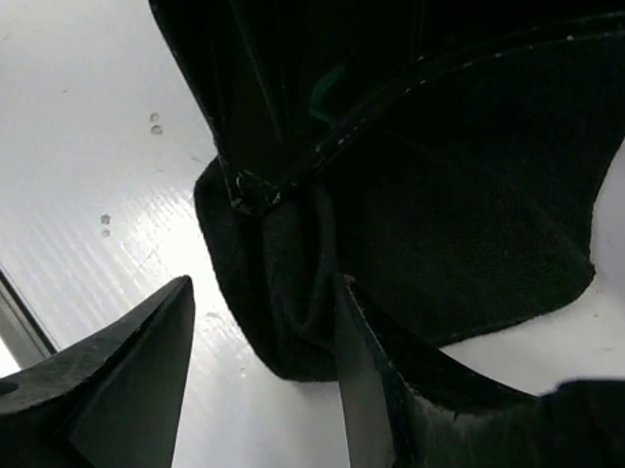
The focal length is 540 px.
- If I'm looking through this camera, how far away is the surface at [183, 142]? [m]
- 0.196 m
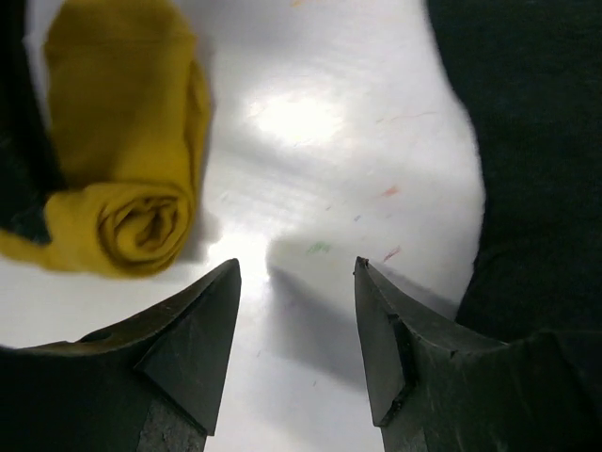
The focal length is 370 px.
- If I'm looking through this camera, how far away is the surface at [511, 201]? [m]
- 0.142 m
